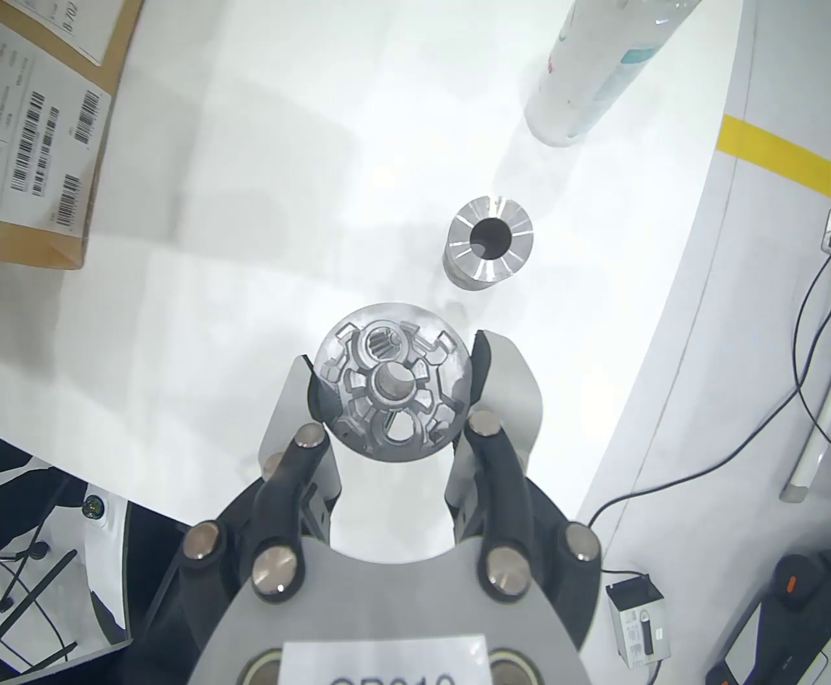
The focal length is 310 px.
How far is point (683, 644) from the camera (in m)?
0.85
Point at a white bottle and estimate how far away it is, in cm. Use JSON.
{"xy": [604, 65], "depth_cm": 11.0}
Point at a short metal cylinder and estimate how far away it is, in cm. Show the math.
Position in the image: (489, 242)
Edges: (448, 235), (530, 253)
Size in the image = sqrt((530 - 448)**2 + (253 - 235)**2) = 84 px
Actual size ~ 3.7 cm
Distance from the camera = focal length * actual size / size in the image = 310 * 3.7 / 84 = 13.7 cm
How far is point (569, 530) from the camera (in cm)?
6.6
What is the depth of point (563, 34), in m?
0.12
